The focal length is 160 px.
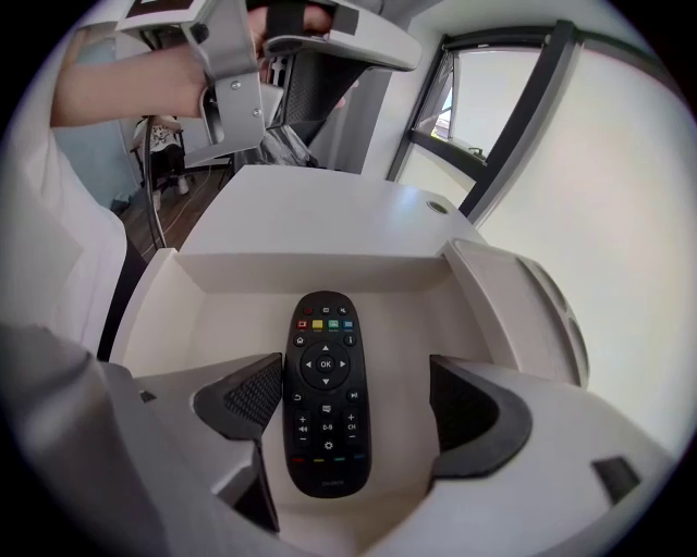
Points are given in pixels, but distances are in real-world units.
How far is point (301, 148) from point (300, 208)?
0.948m

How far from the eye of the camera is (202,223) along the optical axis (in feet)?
0.578

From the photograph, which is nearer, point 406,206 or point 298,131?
point 406,206

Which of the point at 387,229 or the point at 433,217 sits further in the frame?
the point at 433,217

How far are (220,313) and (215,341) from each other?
0.035 m

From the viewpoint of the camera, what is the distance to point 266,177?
29.1cm

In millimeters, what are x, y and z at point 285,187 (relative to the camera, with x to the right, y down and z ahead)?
(-123, -169, 275)

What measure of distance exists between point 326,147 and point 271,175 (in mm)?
1835

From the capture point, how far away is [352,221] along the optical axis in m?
0.242

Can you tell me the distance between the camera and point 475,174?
59.7 cm

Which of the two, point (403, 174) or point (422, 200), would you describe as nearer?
point (422, 200)

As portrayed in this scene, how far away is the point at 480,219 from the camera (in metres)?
0.634

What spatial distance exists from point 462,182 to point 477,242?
0.680 m

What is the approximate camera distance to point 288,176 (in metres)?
0.308

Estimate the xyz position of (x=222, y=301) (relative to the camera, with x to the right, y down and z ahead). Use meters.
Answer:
(-0.166, 0.032, 0.179)

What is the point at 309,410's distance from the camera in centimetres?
8.6

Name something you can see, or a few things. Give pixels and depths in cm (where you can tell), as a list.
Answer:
- container [317, 272]
- remote [326, 393]: 9.5 cm

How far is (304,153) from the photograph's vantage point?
88.0 cm
